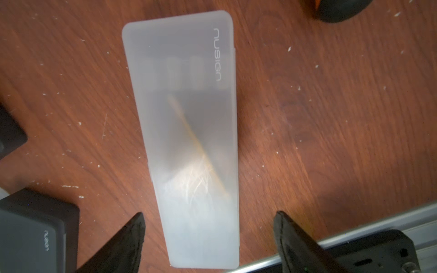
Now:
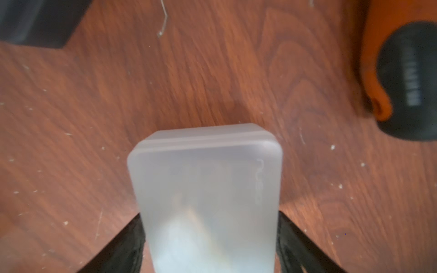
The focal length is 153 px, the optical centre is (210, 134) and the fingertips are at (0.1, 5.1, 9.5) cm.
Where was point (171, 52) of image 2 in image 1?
out of view
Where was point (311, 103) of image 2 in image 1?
[268, 7]
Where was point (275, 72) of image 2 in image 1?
out of view
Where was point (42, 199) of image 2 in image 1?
[63, 101]
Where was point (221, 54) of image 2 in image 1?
out of view
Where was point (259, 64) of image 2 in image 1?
out of view
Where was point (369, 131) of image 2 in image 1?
[320, 33]
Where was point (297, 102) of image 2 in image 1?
[257, 6]
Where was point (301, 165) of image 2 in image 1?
[264, 67]
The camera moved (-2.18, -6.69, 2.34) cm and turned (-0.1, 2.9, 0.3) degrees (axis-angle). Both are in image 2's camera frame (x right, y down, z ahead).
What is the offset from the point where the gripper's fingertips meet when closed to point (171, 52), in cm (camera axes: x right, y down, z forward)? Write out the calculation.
Same point in image 1: out of view, so can't triangulate
Depth ≈ 7.7 cm
Right of the camera ≈ -2.0 cm
Down from the camera ≈ -3.8 cm
From the fingertips = (right, down, depth) - fingertips = (-2.0, -3.8, 7.7) - (0.1, 5.1, 9.5) = (-2.1, -8.9, -1.8) cm
Is that point where the fingertips would close? no
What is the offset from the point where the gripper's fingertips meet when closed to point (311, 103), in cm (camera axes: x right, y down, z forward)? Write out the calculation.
Same point in image 1: (268, 7)
Lens distortion: small, but non-square pixels can throw off triangulation
Depth ≈ 8.4 cm
Right of the camera = (x - centre x) * depth / focal length = (311 - 210) * 8.4 / 153 = 5.5 cm
Down from the camera = (y - centre y) * depth / focal length = (103 - 134) * 8.4 / 153 = -1.7 cm
From the fingertips = (right, down, depth) - fingertips = (5.5, -1.7, 8.4) - (0.1, 5.1, 9.5) = (5.4, -6.8, -1.1) cm
Is that point where the fingertips would close? no
